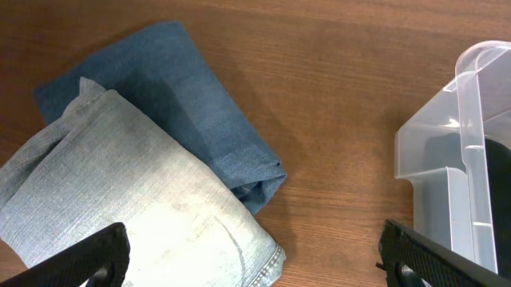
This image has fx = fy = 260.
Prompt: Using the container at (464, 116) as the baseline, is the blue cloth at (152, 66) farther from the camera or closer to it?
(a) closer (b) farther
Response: b

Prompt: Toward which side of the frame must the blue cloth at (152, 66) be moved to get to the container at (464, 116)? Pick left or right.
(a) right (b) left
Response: a

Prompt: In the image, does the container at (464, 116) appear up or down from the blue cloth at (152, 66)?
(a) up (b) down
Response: b

